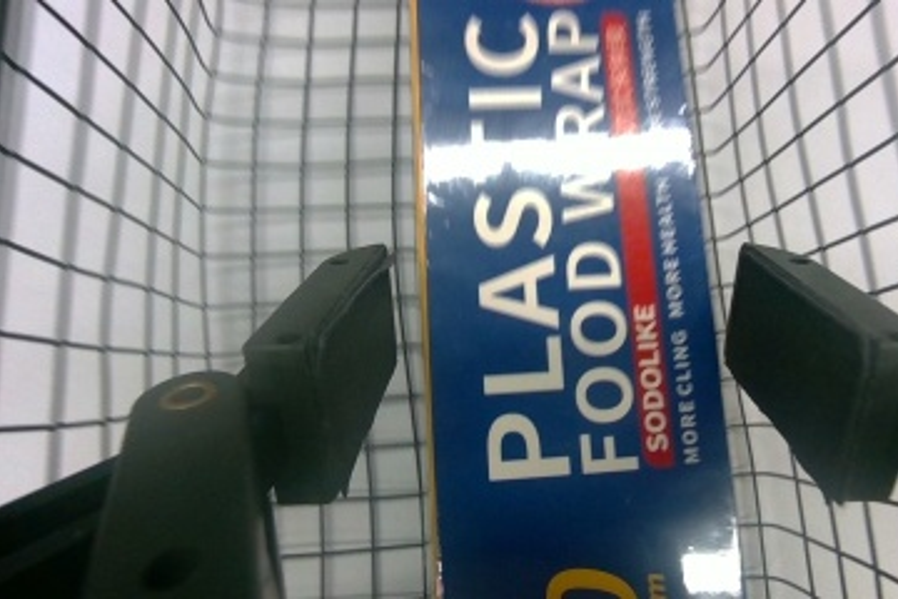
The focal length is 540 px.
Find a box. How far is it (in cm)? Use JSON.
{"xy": [582, 480], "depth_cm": 8.9}
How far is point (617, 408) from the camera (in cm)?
9.2
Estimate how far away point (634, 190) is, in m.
0.098
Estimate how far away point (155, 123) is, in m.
0.152
